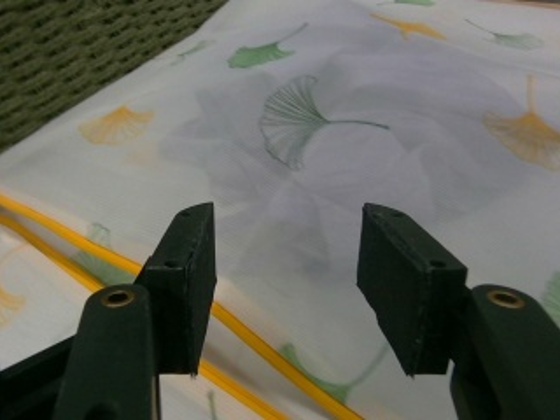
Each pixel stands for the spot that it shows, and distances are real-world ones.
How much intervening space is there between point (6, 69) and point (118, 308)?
10.23 inches

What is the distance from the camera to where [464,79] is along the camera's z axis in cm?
29.7

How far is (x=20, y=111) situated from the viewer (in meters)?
0.257

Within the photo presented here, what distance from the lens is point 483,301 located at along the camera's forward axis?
70 mm

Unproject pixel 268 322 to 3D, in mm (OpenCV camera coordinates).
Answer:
(-6, 53, 177)

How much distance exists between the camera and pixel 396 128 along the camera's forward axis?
0.266 meters

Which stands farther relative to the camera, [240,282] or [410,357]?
[240,282]

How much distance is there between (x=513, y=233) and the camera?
20.2 centimetres

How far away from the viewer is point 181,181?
0.247 meters

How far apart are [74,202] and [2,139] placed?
0.246 ft

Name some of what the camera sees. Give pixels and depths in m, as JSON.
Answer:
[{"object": "orange zipper", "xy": [90, 247], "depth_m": 0.206}]

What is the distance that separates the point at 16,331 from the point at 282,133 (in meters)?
0.198

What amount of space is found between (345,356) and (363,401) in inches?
0.74

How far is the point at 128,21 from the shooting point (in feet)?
1.007

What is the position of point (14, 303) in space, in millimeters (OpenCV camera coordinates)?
(-142, 50, 194)

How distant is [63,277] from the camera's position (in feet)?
0.666

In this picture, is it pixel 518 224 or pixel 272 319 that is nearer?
pixel 272 319

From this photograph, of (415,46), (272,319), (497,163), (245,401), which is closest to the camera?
(245,401)
